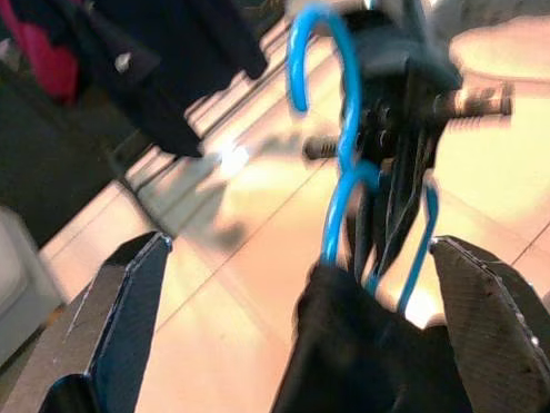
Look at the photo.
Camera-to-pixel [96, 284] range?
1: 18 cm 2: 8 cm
2
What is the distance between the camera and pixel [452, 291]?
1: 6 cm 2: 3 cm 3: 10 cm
3
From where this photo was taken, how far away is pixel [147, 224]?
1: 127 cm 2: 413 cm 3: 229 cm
1
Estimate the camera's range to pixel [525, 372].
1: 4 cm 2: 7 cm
2
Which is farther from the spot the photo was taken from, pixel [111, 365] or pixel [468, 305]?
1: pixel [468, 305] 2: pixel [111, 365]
1
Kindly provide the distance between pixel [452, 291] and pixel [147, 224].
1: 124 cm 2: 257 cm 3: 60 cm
1
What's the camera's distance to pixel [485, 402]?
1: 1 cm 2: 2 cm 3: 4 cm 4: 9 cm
4
